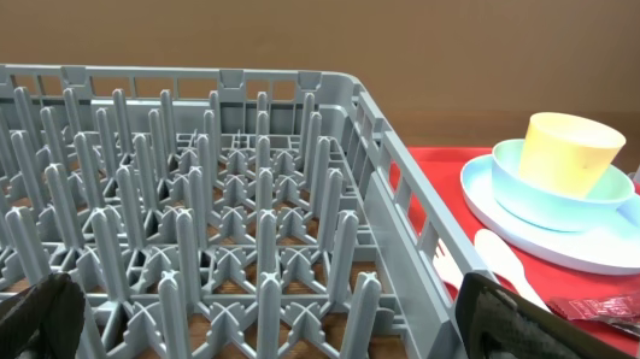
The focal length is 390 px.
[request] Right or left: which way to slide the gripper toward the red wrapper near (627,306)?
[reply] right
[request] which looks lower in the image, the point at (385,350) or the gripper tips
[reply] the point at (385,350)
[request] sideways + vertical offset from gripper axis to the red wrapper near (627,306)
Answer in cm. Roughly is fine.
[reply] 28 to the right, then 17 down
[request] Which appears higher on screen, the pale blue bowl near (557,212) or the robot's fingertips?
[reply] the pale blue bowl near (557,212)
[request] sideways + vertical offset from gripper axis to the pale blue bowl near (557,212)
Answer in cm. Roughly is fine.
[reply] 27 to the right, then 13 down
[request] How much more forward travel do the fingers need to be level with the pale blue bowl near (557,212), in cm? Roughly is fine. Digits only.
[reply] 23
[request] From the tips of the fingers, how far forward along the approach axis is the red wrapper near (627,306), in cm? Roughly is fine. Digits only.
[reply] 15
